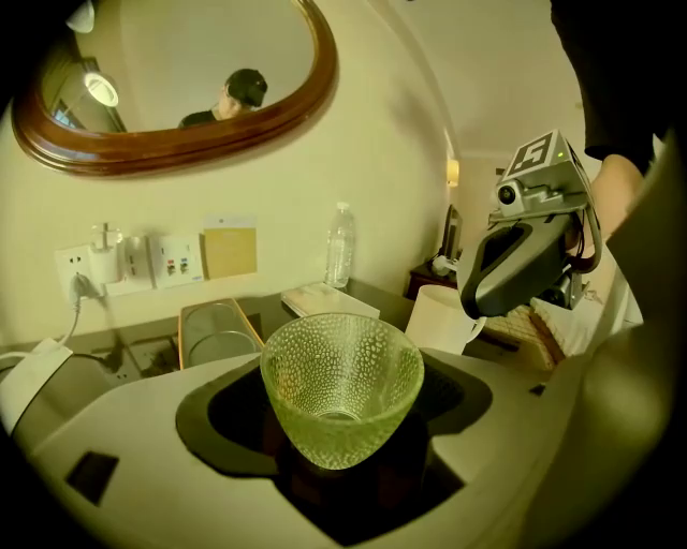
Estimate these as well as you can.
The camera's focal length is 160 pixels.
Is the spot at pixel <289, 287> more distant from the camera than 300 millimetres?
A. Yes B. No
A

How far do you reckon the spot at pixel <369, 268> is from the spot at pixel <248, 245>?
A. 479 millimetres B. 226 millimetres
A

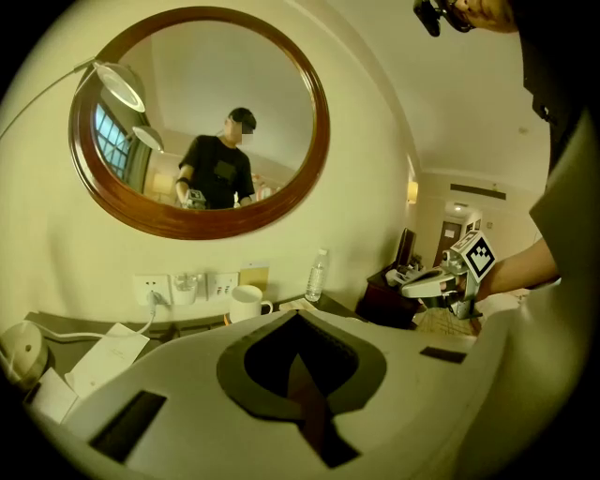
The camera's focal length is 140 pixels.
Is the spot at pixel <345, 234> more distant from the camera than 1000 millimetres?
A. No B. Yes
A

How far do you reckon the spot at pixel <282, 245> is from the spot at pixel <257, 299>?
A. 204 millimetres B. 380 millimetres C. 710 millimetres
A

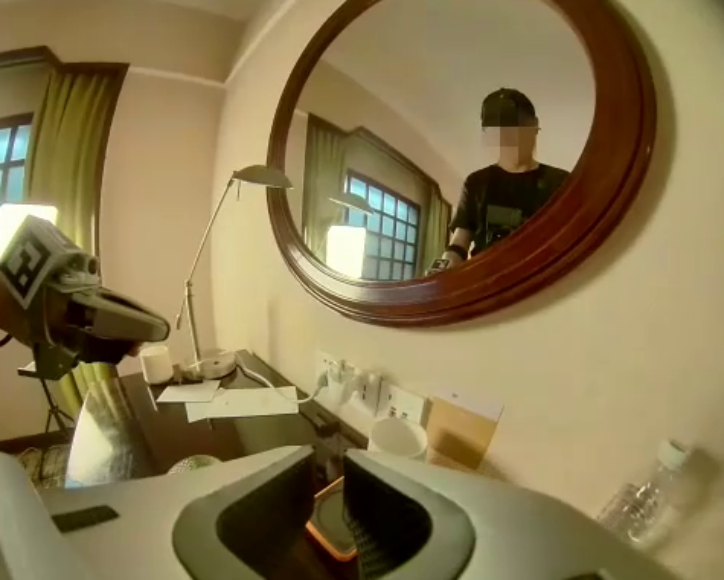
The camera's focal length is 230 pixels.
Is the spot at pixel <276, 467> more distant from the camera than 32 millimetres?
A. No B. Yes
B

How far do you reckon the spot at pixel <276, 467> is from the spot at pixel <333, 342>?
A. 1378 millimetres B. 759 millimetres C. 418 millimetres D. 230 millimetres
C

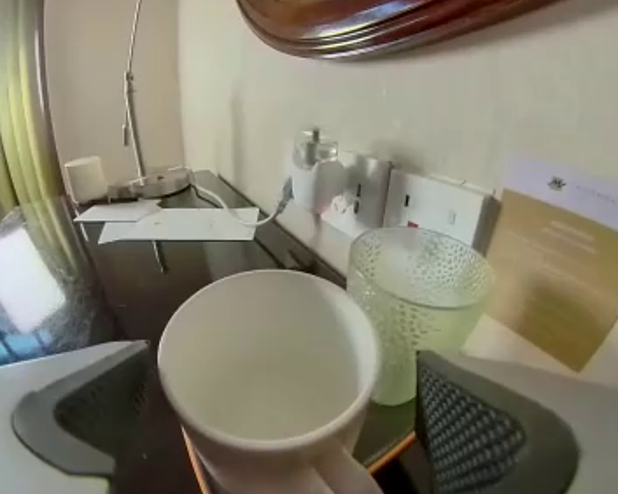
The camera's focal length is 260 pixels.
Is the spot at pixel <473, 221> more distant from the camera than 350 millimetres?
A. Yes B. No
B

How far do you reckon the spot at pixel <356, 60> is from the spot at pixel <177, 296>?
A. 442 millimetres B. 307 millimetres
B

